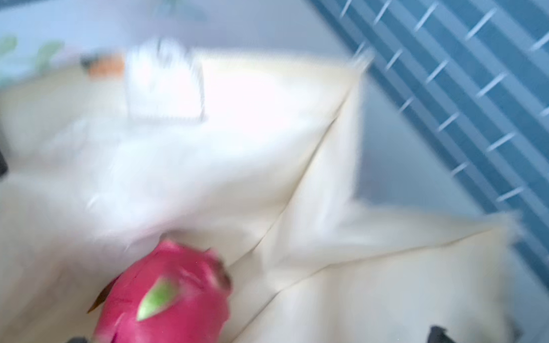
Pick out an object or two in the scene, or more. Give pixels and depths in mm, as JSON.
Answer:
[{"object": "dragon fruit", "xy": [163, 323], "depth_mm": 215}]

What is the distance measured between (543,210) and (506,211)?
0.045 m

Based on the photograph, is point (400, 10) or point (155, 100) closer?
point (155, 100)

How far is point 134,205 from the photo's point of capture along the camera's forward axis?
21.3 centimetres

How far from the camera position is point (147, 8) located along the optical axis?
517mm

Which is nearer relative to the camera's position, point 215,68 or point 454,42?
point 215,68

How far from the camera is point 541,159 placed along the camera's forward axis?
17.92 inches

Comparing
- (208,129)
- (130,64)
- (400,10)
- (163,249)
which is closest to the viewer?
(130,64)

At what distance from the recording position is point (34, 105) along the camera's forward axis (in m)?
0.139

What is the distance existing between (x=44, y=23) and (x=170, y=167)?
42.0 cm

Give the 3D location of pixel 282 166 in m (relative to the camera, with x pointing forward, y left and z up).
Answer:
(0.225, -0.004, 0.003)

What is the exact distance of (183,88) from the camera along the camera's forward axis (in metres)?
0.165

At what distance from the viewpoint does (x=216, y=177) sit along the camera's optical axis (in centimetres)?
21.6

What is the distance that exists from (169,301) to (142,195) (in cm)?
6.7

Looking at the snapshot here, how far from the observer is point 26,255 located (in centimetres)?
18.1

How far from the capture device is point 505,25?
0.423 meters

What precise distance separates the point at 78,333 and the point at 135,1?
1.507 ft

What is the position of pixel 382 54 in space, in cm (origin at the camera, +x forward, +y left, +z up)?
(57.9, -17.9, 18.6)
